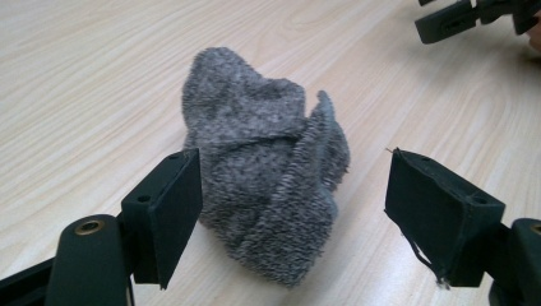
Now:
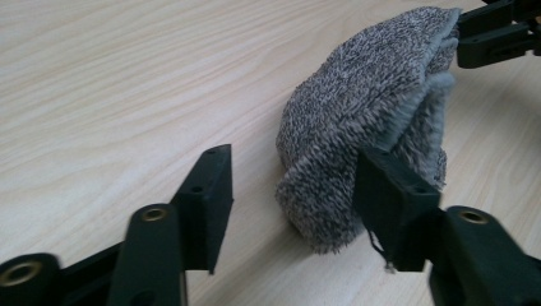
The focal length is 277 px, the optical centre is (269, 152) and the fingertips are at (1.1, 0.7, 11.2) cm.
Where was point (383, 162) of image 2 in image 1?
[154, 222]
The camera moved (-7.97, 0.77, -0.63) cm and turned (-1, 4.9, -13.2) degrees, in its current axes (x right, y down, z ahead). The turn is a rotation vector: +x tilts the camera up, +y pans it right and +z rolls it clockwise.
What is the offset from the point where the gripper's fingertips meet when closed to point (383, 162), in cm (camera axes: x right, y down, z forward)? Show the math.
In image 1: (154, 222)
Lens distortion: small
Corrected for the turn = (154, 222) rotated by (1, -4.9, 13.2) degrees = (113, 188)
Shift in x = 113 - 383 = -270 px
Pixels from centre = 113 - 269 = -156 px
Depth = (focal length · move right - pixels from centre · move ahead) / shift = (277 · (-7.97) - (-156) · (-0.63)) / (-270) = (-2207.69 - 98.28) / (-270) = -2305.97 / (-270) = 8.5 cm
Right of the camera = (x - centre x) · depth / focal length = (383 - 269) · 8.5 / 277 = 3.5 cm
Down from the camera = (y - centre y) · depth / focal length = (162 - 152) · 8.5 / 277 = 0.3 cm
Offset = (right, down, depth) - fingertips = (3.5, 0.3, 8.5) - (1.1, 0.7, 11.2) = (2.4, -0.4, -2.7) cm
Is that point where the fingertips would close? maybe
